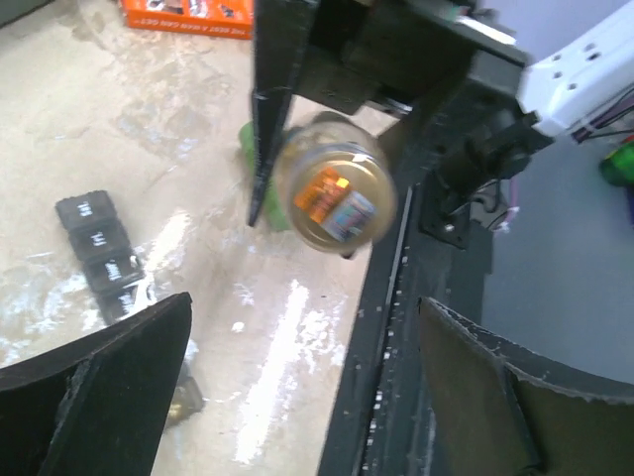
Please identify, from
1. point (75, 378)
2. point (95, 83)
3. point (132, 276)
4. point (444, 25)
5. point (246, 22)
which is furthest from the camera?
point (246, 22)

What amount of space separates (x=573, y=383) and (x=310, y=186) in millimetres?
93

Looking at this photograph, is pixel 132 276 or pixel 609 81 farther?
pixel 609 81

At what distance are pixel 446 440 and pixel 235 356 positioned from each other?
0.253 m

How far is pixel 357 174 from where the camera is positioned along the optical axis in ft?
0.437

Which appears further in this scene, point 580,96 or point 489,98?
point 580,96

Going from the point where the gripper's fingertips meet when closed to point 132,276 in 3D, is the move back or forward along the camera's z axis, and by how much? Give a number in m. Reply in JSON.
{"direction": "forward", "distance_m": 0.157}

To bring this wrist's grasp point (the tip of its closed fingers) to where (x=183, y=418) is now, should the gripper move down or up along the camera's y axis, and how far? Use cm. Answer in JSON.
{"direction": "down", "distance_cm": 11.5}

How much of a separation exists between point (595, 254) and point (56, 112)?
72.0 cm

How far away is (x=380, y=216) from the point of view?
0.460ft

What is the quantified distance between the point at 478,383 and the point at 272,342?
28.1 centimetres

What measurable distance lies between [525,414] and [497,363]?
0.014m

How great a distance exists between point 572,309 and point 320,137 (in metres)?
0.515

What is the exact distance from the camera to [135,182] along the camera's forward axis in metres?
0.359

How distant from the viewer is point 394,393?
14.81 inches

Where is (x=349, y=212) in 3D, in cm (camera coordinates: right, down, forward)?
(0.9, -1.0, 13.7)

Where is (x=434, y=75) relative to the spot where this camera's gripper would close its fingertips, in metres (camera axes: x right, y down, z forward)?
(0.054, -0.092, 0.009)

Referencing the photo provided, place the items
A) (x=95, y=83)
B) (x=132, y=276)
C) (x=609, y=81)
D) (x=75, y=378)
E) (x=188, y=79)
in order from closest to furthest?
(x=75, y=378)
(x=132, y=276)
(x=609, y=81)
(x=95, y=83)
(x=188, y=79)

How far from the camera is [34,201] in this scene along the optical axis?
1.048 ft

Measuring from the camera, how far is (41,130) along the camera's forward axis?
34.4 cm

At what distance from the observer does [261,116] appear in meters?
0.167

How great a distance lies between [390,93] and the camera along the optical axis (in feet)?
0.667

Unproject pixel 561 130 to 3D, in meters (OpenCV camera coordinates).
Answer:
(0.240, -0.111, 0.385)

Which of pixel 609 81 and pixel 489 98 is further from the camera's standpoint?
pixel 609 81

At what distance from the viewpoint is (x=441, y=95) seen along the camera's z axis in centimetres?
15.1

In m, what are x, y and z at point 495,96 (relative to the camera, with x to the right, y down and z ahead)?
(0.062, -0.052, 0.137)

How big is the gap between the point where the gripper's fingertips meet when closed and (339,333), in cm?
24.4
